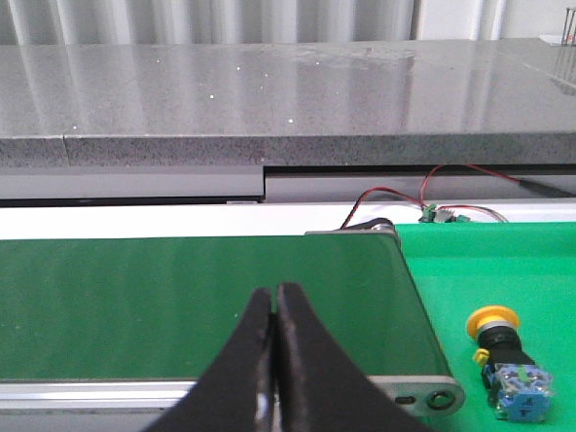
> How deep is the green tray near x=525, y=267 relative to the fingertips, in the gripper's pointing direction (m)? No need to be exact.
~0.32 metres
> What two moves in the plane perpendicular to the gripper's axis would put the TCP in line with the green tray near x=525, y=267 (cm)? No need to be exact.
24 centimetres right, 16 centimetres down
